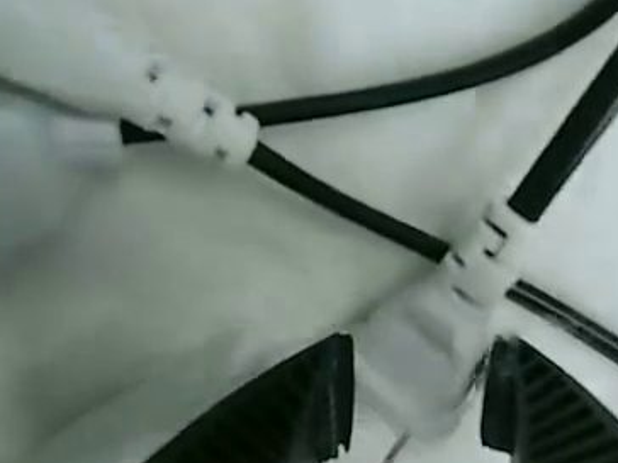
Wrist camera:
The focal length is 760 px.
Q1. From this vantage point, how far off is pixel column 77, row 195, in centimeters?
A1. The range from the camera to pixel column 77, row 195 is 12.1 cm.

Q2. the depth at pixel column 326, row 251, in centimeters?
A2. Relative to the camera, pixel column 326, row 251 sits at a depth of 12.2 cm.

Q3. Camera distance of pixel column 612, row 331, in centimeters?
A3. Measured from the camera, pixel column 612, row 331 is 12.2 cm away.

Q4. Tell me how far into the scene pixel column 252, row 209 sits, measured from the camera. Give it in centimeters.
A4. In camera coordinates, pixel column 252, row 209 has a depth of 12.1 cm.

